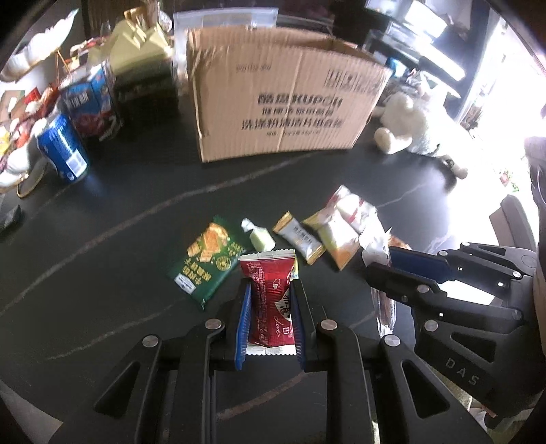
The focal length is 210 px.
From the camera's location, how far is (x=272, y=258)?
0.123 metres

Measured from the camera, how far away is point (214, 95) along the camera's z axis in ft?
0.548

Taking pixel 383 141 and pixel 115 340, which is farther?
pixel 383 141

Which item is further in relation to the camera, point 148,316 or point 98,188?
point 98,188

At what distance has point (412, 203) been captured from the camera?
0.938ft

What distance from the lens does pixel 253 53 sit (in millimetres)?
136

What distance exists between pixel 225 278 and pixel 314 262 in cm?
9.6

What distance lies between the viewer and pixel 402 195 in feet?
0.946

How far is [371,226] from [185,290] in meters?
0.167

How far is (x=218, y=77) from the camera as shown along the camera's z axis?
15.0 centimetres

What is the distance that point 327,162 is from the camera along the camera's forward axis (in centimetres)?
28.8

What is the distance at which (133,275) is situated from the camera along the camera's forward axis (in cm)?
18.7

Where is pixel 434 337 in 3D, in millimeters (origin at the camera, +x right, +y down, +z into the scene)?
(67, 43, 58)

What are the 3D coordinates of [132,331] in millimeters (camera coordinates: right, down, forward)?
(-141, 101, 163)

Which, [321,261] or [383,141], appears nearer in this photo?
[321,261]

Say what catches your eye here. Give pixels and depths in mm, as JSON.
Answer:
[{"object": "red packet", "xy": [269, 301], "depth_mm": 114}, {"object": "black table", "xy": [102, 212], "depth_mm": 208}]

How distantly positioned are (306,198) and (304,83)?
137 millimetres

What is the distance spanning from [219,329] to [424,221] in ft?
1.120
